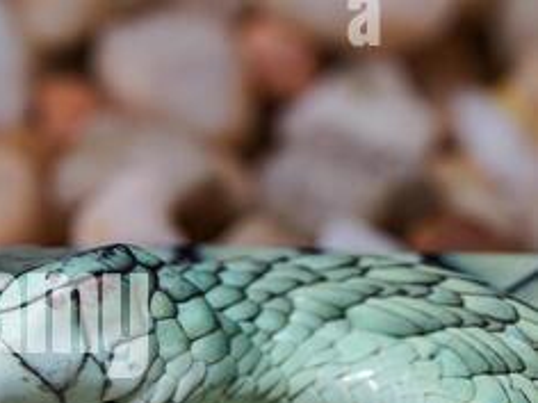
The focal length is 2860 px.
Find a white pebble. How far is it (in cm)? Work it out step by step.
Pixel: (176, 71)
Opposite edges: (103, 33), (249, 108)
Apparent size = sqrt((249 - 103)^2 + (108 - 33)^2) = 164 px
Physical size: about 2.3 cm
Distance from the camera = focal length * physical size / apparent size = 2860 * 2.3 / 164 = 40.1 cm
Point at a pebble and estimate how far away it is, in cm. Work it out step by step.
Pixel: (347, 146)
Opposite edges: (274, 212), (411, 89)
Apparent size = sqrt((411 - 274)^2 + (212 - 89)^2) = 184 px
Physical size: about 2.5 cm
Distance from the camera = focal length * physical size / apparent size = 2860 * 2.5 / 184 = 38.9 cm
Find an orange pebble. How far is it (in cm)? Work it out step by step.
Pixel: (457, 237)
Opposite edges: (409, 233), (523, 247)
Apparent size = sqrt((523 - 409)^2 + (247 - 233)^2) = 115 px
Physical size: about 1.5 cm
Distance from the camera = focal length * physical size / apparent size = 2860 * 1.5 / 115 = 37.3 cm
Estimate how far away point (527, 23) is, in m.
0.41
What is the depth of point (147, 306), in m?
0.25
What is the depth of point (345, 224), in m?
0.36
